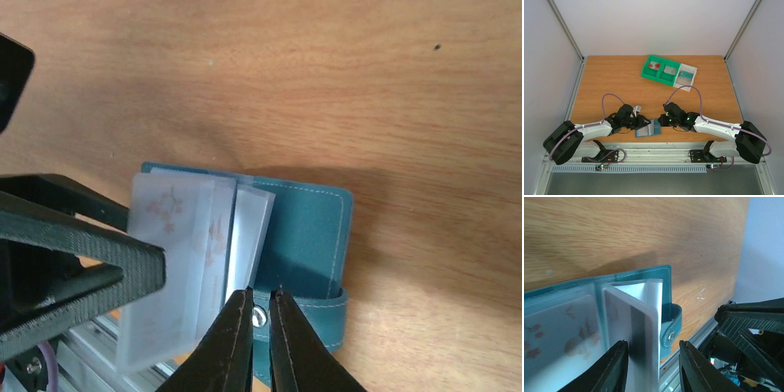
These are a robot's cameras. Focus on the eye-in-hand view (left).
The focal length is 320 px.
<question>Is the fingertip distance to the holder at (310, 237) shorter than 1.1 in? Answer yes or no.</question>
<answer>no</answer>
